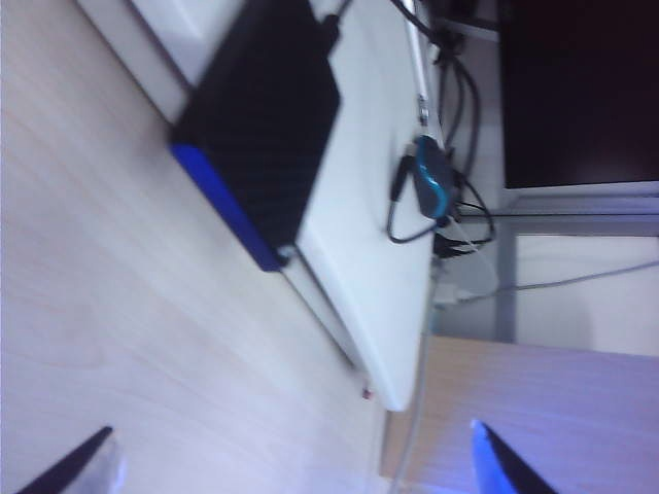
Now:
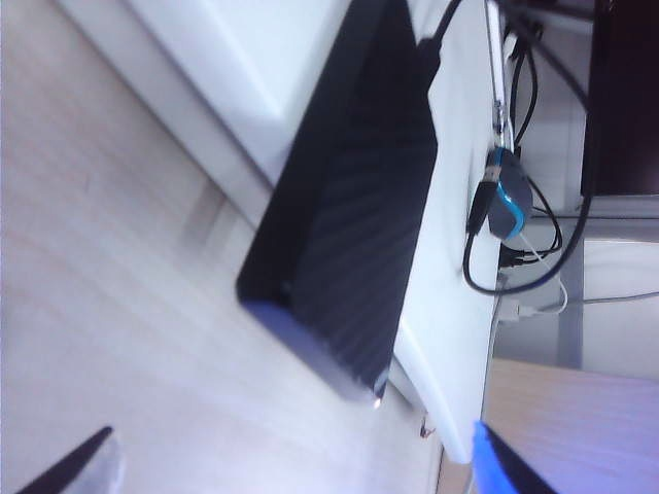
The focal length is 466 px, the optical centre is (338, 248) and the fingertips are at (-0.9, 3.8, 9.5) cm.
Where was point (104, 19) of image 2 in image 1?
out of view
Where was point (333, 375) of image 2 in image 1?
[243, 229]
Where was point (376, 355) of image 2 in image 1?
[281, 230]
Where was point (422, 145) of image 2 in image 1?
[325, 93]
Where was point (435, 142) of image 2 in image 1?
[336, 94]
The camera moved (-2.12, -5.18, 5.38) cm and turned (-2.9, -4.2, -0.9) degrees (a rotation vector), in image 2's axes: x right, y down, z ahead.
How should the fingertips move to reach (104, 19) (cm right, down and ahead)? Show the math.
Match in image 1: out of view, so can't triangulate
Depth ≈ 11.8 cm
Right of the camera = (x - centre x) × depth / focal length = (104 - 338) × 11.8 / 466 = -5.9 cm
Down from the camera = (y - centre y) × depth / focal length = (19 - 248) × 11.8 / 466 = -5.8 cm
Offset = (right, down, depth) - fingertips = (-5.9, -5.8, 11.8) - (-0.9, 3.8, 9.5) = (-5.0, -9.6, 2.3) cm
Between the fingers? no
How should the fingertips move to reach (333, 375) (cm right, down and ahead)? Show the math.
Match in image 1: (243, 229)
Lens distortion: small
With the camera's turn undone = (243, 229) rotated by (2.9, 4.2, 0.9) degrees = (278, 204)
Shift in y = 204 - 375 = -171 px
Pixels from centre = 204 - 248 = -44 px
Depth = (focal length × move down - pixels from centre × move ahead) / shift = (466 × (-5.18) - (-44) × 5.38) / (-171) = (-2413.88 - (-236.72)) / (-171) = -2177.16 / (-171) = 12.7 cm
Right of the camera = (x - centre x) × depth / focal length = (333 - 338) × 12.7 / 466 = -0.1 cm
Down from the camera = (y - centre y) × depth / focal length = (375 - 248) × 12.7 / 466 = 3.5 cm
Offset = (right, down, depth) - fingertips = (-0.1, 3.5, 12.7) - (-0.9, 3.8, 9.5) = (0.8, -0.3, 3.2) cm
Between the fingers? no
